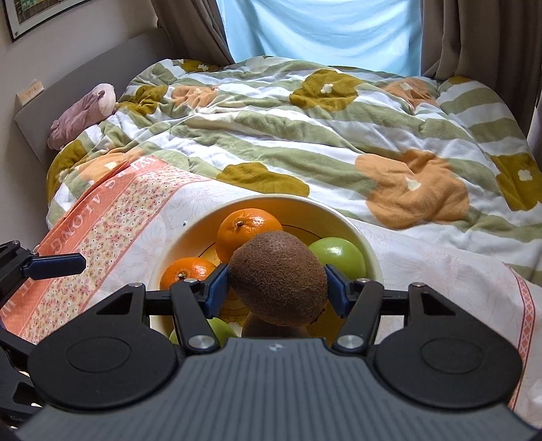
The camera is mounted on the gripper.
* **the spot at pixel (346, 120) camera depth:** 26.7 inches
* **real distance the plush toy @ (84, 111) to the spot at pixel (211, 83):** 24.8 inches
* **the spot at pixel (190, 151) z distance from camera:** 31.1 inches
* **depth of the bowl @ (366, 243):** 7.8 inches
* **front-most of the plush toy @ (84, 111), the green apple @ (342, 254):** The green apple
